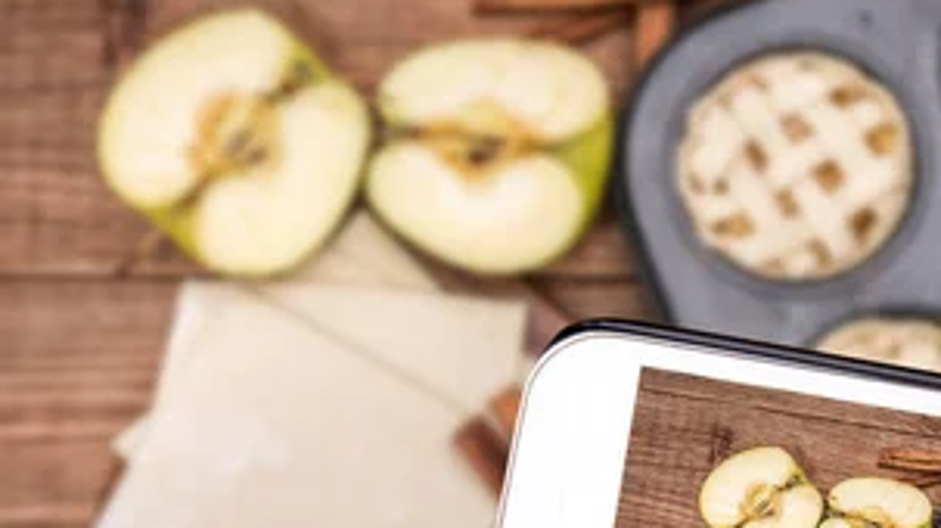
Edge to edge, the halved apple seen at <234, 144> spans 7.2 centimeters.
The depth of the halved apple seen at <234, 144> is 71.2 centimeters.
